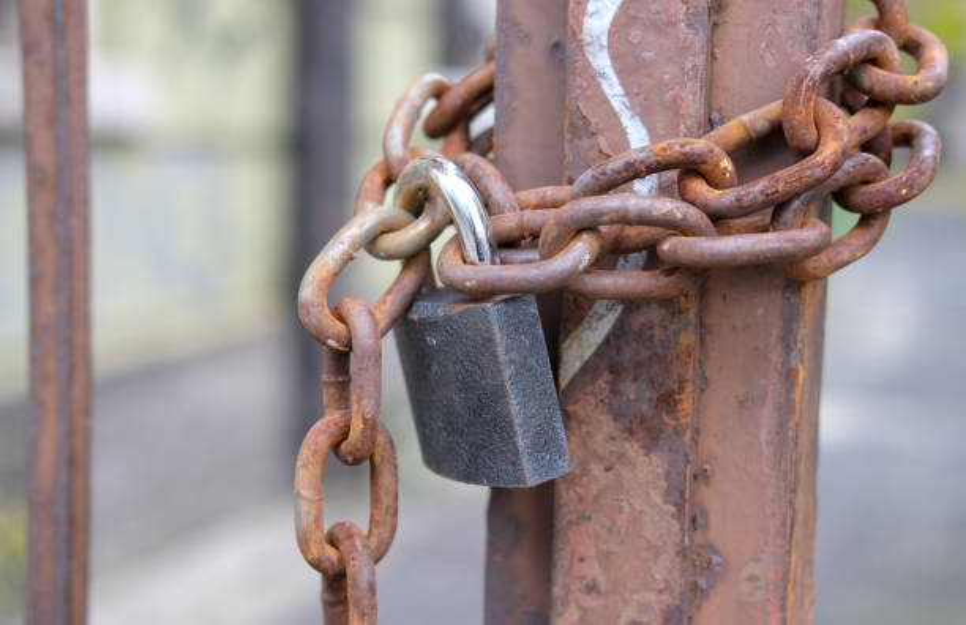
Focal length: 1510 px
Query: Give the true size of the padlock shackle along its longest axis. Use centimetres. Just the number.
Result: 3.3
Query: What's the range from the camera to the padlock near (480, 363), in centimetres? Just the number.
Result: 36.7
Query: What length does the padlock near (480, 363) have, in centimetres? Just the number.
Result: 8.2
